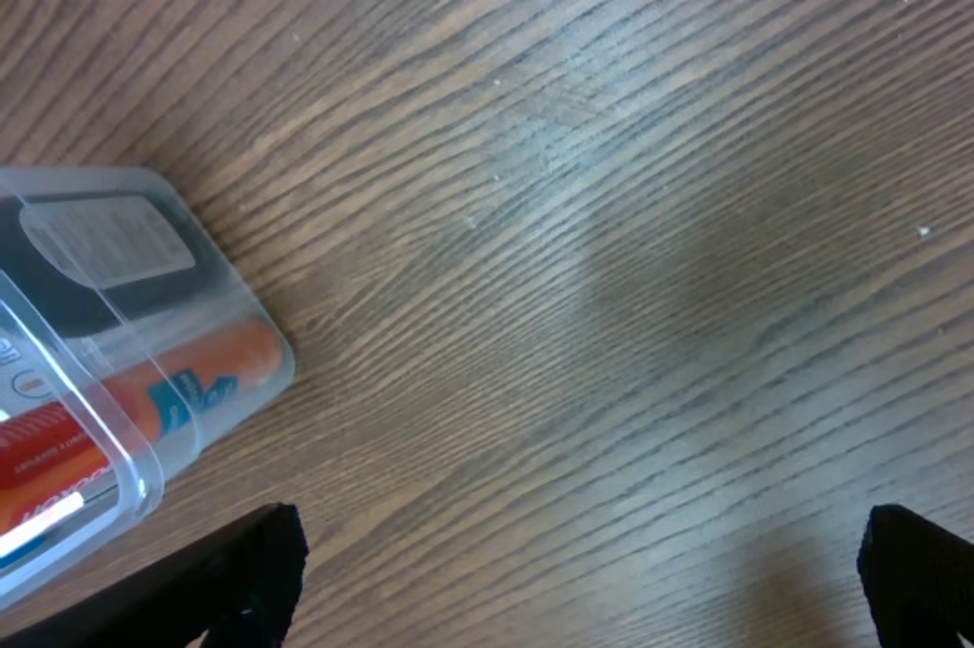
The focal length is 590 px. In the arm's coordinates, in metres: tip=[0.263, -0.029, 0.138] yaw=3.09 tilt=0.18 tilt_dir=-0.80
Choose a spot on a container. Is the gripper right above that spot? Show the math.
Container: pixel (147, 355)
Going straight down, the gripper lands at: (624, 298)
Offset right in the picture ≈ -0.153 m
Offset up in the picture ≈ -0.007 m
Picture right, in the arm's axes = (cos(yaw), sin(yaw)) = (cos(3.09), sin(3.09)) = (-0.999, 0.052)
Picture up, in the arm's axes = (-sin(yaw), cos(yaw)) = (-0.052, -0.999)
Move = offset right * picture right + offset up * picture up = -0.153 * (-0.999, 0.052) + (-0.007) * (-0.052, -0.999) = (0.153, -0.001) m
Target = tip + move = (0.263, -0.029) + (0.153, -0.001) = (0.416, -0.030) m
Distance to move = sqrt(0.153^2 + (-0.001)^2) = 0.153 m
Lined up (within 0.02 m)? 0.153 >= 0.02, so no
